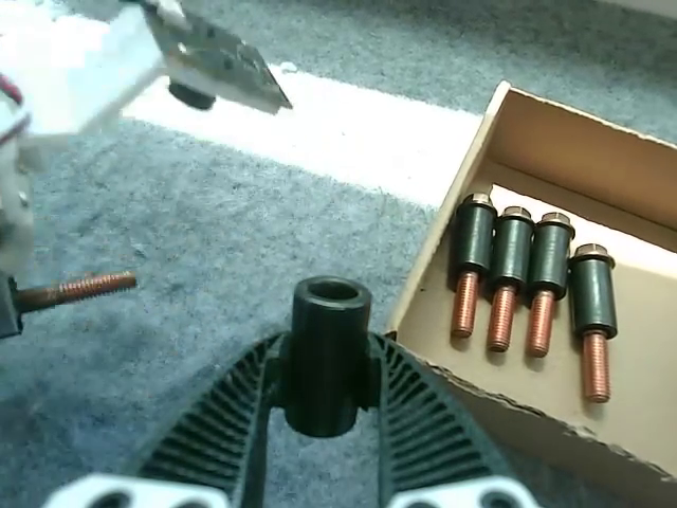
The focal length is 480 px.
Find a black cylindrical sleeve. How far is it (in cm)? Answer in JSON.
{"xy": [329, 316], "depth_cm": 11.3}
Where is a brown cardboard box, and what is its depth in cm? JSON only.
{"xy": [550, 139], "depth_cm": 25.2}
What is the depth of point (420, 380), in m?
0.105
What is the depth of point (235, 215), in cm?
24.6
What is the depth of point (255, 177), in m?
0.261
